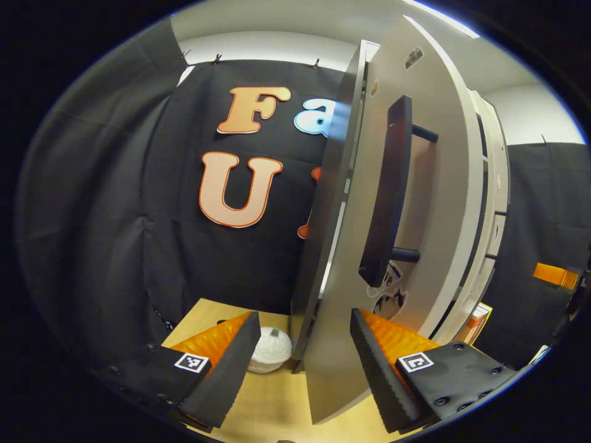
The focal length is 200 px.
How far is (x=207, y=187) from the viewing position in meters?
0.714

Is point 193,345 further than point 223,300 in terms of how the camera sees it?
No

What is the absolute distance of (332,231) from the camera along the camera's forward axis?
33.1 cm

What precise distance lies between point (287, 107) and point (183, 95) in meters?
0.520

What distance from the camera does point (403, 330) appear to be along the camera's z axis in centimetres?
9.4

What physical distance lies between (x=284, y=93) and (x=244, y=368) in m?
1.006

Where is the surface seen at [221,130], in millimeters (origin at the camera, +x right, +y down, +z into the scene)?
(-315, -431, 705)

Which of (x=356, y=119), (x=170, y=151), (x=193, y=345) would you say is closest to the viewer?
(x=193, y=345)

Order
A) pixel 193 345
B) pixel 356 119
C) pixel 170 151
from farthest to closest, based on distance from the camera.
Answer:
1. pixel 170 151
2. pixel 356 119
3. pixel 193 345

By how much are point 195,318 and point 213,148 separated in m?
0.757

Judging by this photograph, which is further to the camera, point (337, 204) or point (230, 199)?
point (230, 199)

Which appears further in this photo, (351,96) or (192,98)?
(192,98)

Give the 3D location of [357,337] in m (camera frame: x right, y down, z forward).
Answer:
(0.042, 0.090, 0.108)

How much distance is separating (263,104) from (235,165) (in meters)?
0.349

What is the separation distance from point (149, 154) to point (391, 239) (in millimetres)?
879

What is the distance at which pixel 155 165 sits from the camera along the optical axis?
0.624m

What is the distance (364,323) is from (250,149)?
76.8 cm

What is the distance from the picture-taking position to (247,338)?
111mm

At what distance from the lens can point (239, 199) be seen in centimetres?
74.1

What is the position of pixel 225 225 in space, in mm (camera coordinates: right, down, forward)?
(-279, 17, 743)

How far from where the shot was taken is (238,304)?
0.799 metres

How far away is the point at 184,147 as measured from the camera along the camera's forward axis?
0.703 metres

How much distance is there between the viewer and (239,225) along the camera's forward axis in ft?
2.454
